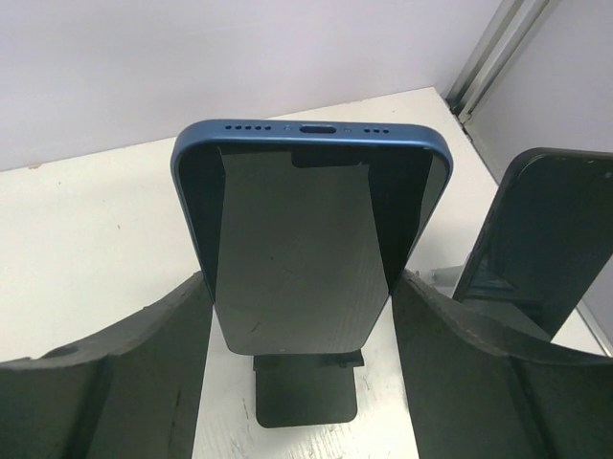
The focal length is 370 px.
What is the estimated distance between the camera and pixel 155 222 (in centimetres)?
30.9

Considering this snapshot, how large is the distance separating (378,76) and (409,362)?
1.054 feet

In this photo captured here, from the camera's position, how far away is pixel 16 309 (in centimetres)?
26.8

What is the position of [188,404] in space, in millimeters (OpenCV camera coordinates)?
(-36, 51, 112)

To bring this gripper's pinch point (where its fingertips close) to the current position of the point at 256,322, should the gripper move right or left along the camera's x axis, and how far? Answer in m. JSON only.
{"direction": "left", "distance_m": 0.021}

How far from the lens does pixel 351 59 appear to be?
341 mm

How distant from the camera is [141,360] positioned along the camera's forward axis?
81 mm

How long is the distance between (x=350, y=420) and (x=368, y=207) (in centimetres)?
20.5

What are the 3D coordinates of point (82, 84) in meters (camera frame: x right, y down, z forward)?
(-0.167, -0.111, 0.274)

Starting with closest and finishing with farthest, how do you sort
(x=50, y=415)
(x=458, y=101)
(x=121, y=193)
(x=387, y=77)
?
(x=50, y=415) → (x=121, y=193) → (x=387, y=77) → (x=458, y=101)

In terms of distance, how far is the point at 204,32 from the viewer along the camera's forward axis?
272 millimetres

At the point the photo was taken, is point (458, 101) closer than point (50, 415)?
No

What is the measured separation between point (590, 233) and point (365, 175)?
14.7cm

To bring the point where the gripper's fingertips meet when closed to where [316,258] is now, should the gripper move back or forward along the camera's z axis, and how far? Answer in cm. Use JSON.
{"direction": "back", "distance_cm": 2.5}

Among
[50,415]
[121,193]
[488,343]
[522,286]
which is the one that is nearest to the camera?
[50,415]

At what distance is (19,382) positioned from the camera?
4.8 cm

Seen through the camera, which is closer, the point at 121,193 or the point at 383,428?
the point at 383,428

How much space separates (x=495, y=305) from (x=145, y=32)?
28.7cm

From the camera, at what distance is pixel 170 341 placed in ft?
0.323

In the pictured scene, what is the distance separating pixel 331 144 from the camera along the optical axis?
86 millimetres

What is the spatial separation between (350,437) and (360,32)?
0.320 m

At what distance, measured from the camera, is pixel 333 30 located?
0.307 m

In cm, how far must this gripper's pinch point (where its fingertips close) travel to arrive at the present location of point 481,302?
11.7

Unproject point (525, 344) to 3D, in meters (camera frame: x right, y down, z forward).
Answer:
(0.044, 0.023, 0.076)

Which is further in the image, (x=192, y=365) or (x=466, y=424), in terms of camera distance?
(x=192, y=365)

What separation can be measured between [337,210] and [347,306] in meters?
0.063

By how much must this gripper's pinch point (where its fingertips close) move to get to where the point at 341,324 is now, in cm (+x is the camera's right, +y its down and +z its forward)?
(1.7, 2.4, 2.2)
